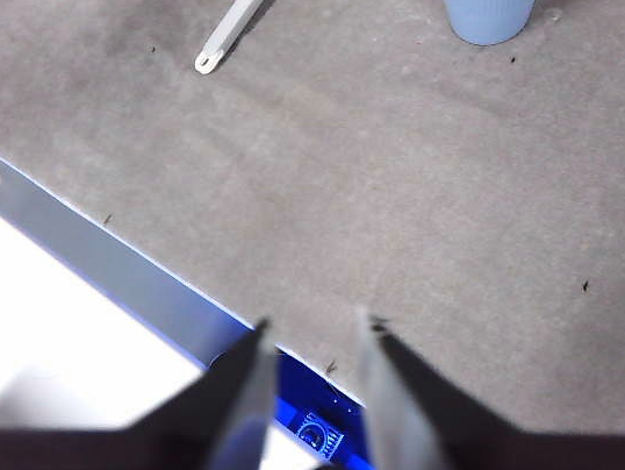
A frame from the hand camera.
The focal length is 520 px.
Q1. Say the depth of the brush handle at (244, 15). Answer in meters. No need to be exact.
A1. approx. 0.44 m

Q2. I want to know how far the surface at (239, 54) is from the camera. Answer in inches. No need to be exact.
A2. approx. 17 in

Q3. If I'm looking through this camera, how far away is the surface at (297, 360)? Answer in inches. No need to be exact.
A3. approx. 14 in

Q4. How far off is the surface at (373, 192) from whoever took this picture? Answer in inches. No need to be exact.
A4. approx. 15 in

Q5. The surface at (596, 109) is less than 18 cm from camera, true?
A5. no

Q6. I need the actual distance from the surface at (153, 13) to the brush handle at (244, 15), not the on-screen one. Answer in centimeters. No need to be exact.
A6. approx. 10 cm

